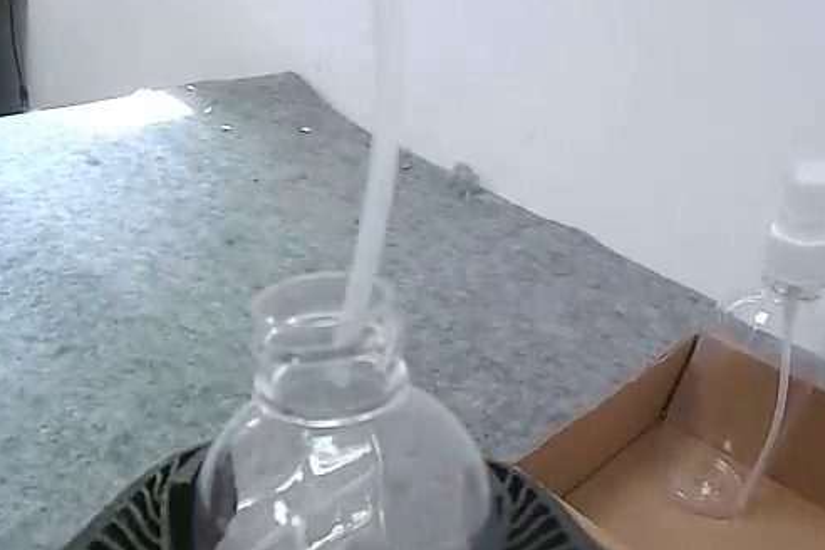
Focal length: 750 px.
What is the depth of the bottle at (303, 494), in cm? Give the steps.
Physical size ~ 4.4 cm
Edges: (197, 494), (490, 494)
Size in pixels = 490 - 197 = 293 px
Depth = focal length * physical size / size in pixels = 750 * 4.4 / 293 = 11.3 cm
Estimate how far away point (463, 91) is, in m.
0.565
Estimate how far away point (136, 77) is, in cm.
93.3
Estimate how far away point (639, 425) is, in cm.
34.0
